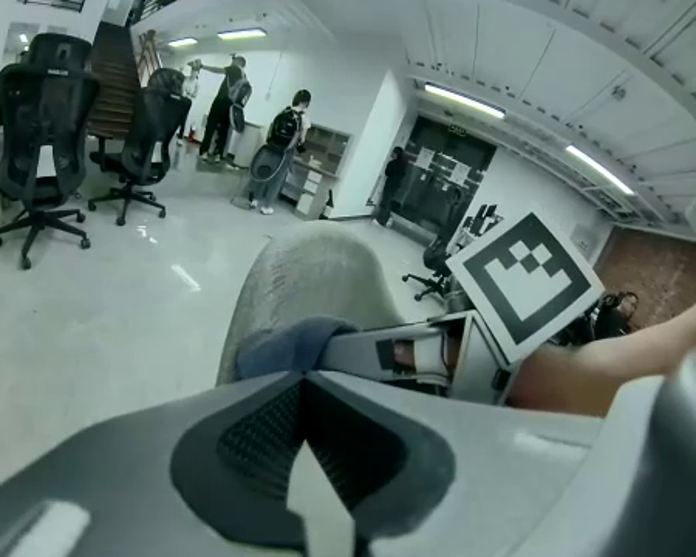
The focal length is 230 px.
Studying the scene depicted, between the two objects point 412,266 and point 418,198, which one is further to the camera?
point 418,198

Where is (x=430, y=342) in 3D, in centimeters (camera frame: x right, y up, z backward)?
(5.2, -4.0, -14.6)

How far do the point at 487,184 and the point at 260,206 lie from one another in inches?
168.67

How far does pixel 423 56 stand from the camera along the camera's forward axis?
2.510 m

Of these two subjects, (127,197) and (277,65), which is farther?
(277,65)

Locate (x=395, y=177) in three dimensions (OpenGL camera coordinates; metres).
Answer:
(1.037, 2.089, -4.692)

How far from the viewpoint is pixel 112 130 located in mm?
2038

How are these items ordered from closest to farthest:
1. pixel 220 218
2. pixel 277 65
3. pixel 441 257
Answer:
pixel 220 218
pixel 441 257
pixel 277 65

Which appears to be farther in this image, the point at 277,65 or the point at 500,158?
the point at 500,158

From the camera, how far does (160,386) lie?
0.649 m

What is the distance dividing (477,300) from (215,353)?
1.053 metres

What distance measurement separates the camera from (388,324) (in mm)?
462

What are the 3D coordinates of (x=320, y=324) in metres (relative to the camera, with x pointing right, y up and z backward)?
(-0.022, -0.039, -0.196)

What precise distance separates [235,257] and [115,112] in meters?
3.841

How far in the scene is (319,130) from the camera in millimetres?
2909

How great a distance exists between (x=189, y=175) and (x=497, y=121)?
15.577ft

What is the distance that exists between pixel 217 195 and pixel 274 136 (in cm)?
99.3

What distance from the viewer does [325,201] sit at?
3118 mm

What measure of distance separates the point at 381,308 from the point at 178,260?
54.16 inches

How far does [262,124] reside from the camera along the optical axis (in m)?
3.172

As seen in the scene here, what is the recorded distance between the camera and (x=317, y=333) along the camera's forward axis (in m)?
0.191

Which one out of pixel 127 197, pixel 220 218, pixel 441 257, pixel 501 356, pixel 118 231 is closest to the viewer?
pixel 501 356

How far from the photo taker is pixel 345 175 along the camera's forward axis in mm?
3067
